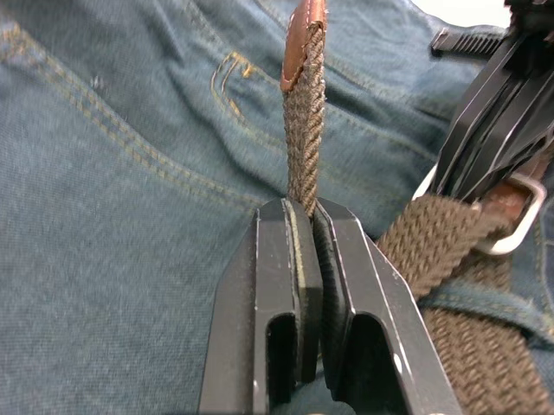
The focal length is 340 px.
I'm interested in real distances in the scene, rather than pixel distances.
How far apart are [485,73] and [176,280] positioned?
147mm

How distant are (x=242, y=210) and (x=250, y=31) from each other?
12.0cm

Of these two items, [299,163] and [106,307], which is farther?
[106,307]

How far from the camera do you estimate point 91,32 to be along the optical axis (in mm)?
154

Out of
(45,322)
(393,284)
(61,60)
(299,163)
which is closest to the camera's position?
(393,284)

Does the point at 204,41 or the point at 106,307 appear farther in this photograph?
the point at 204,41

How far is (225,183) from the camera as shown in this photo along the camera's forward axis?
0.515 feet

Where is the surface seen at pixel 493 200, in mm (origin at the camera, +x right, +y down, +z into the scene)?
(81, -2, 127)

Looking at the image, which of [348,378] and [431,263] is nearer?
[348,378]

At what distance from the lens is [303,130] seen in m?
0.084

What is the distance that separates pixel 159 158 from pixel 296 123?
8.9 centimetres

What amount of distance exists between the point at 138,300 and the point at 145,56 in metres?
0.119

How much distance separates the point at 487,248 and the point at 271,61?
5.89 inches

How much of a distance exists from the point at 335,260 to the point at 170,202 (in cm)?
9.9

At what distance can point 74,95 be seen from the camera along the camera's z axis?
152 mm

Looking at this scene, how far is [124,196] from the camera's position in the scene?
143mm

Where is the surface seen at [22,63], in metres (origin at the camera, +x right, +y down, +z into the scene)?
(-0.111, -0.062, 0.147)

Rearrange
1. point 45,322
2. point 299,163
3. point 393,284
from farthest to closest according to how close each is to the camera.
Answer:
point 45,322, point 299,163, point 393,284

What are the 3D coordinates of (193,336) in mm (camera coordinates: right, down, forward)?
(-28, 44, 115)

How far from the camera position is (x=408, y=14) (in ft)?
1.028

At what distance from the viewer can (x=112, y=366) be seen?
10.7 centimetres

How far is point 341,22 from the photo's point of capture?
0.277m

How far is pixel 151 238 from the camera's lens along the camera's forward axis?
13.5 cm
